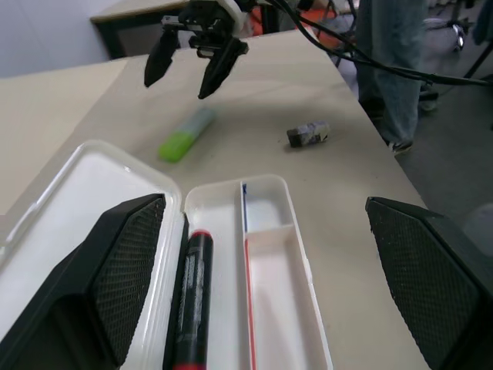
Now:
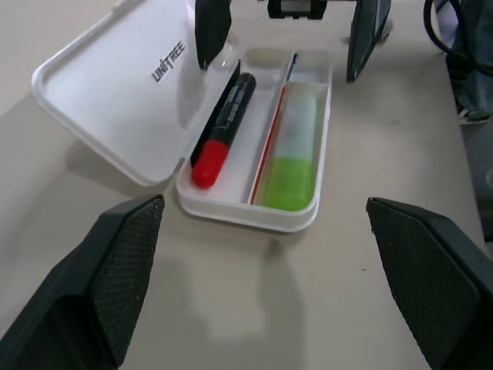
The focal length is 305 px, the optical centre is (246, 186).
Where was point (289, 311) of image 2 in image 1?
out of view
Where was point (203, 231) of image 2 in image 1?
out of view
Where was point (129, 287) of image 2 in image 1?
on the gripper
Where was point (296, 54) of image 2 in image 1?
[244, 184]
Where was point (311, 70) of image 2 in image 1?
[268, 201]
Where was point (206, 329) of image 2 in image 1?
out of view
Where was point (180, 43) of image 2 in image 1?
hidden
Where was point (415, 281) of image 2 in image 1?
on the gripper
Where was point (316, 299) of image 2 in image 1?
out of view
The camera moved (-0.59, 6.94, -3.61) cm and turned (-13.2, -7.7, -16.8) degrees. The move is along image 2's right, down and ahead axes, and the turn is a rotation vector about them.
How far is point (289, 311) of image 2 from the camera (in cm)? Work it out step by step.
In image 1: out of view, so can't triangulate
Depth ~ 14.7 cm
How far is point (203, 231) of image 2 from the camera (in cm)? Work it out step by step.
In image 1: out of view, so can't triangulate
Depth ~ 17.8 cm
